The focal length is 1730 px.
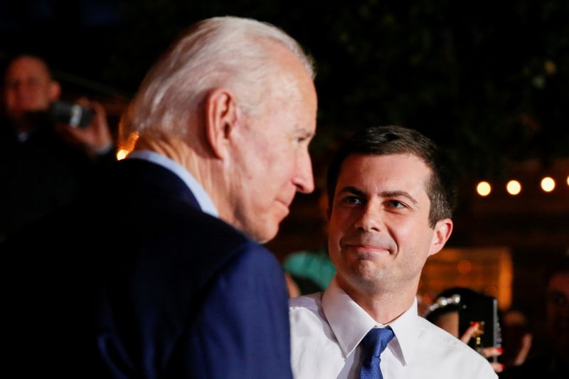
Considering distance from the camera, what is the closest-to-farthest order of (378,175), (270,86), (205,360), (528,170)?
(205,360), (270,86), (378,175), (528,170)

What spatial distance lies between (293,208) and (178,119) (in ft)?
49.4

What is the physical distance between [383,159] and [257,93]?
6.82ft

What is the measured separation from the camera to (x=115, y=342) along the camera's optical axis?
250cm

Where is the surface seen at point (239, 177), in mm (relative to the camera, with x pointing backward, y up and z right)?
(-3001, 21, -79)

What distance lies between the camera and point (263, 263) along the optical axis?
2.56 meters

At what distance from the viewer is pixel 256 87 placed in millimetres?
3016

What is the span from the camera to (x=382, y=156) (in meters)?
5.07

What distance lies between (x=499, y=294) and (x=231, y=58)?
1467cm

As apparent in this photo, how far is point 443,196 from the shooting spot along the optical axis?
5311 mm

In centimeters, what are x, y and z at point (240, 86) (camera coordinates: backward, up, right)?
(-299, 18, -8)

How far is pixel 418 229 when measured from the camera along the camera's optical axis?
4980 mm

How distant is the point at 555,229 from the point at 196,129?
14562mm

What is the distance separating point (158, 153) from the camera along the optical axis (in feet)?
9.88

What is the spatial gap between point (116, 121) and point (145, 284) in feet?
48.0

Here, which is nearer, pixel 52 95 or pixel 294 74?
pixel 294 74

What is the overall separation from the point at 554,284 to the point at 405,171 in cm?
301

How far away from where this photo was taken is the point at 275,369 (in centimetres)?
254

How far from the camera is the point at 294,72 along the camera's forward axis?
10.3ft

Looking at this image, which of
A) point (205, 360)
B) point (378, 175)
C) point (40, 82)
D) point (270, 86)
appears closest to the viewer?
point (205, 360)

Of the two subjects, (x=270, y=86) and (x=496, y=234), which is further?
(x=496, y=234)

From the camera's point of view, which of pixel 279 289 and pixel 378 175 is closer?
pixel 279 289

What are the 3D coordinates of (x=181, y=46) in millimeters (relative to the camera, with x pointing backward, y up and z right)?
(-3169, 263, -190)
